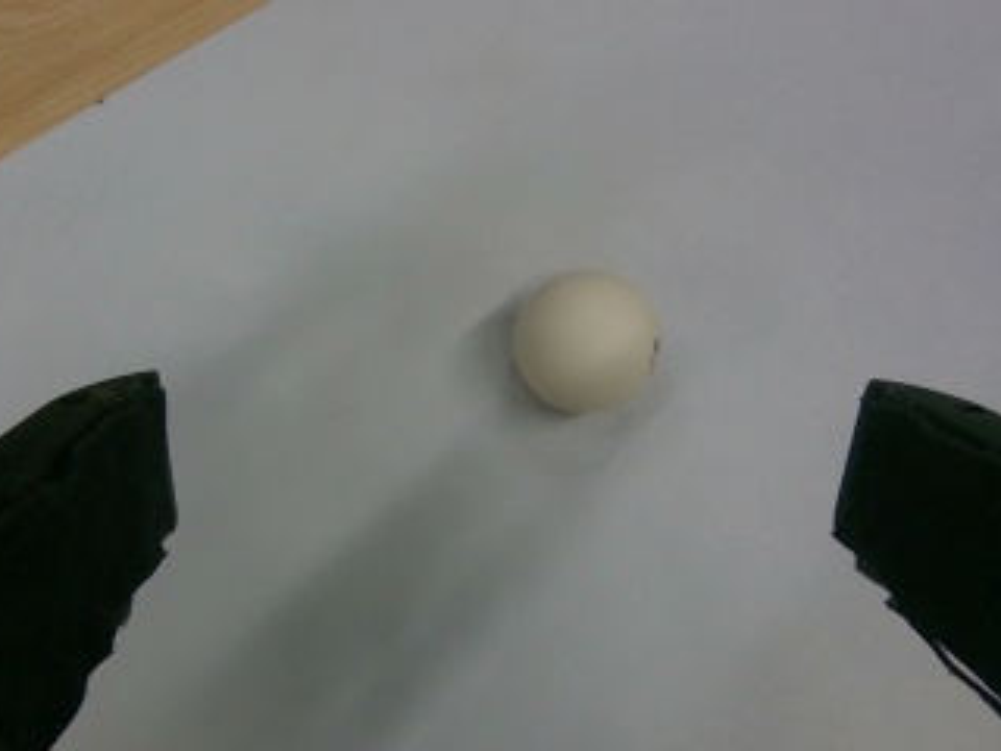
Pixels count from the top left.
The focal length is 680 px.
### For a two-finger grasp, how wide is the white ball?
Around 4 cm across.

### What's the distance to the white ball from the camera position?
Somewhere near 18 cm.

